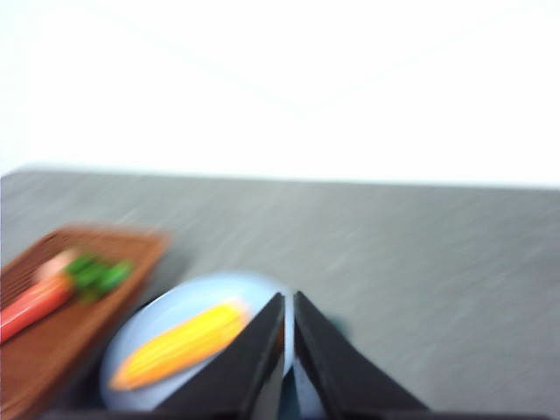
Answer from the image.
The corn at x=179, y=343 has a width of 4 centimeters.
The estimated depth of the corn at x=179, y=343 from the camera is 41 centimeters.
